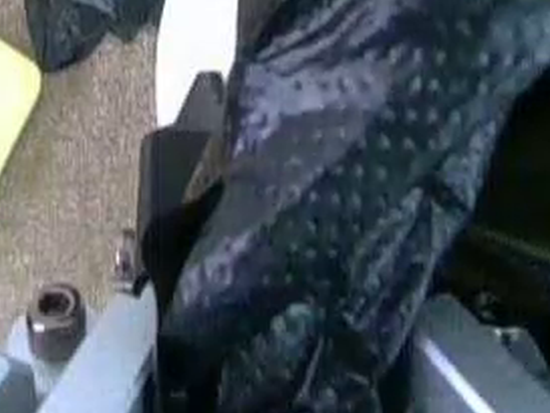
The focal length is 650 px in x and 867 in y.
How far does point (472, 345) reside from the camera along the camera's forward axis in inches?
3.27

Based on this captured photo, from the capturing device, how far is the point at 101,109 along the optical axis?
44.5 centimetres

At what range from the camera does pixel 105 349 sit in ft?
0.263

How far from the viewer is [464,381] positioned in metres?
0.078
